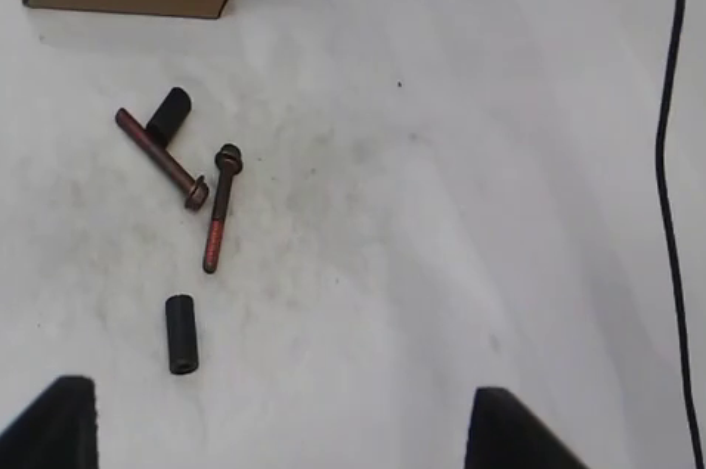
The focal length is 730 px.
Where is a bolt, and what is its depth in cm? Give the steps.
Pixel: (191, 185)
Endpoints: (125, 109), (202, 202)
Size in the image = √((202 − 125)² + (202 − 109)²) = 121 px
Real size ≈ 7.1 cm
Depth = focal length × real size ÷ size in the image = 730 × 7.1 ÷ 121 = 42.8 cm
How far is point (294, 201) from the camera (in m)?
0.46
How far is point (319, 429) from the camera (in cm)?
39.9
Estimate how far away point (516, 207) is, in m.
0.53
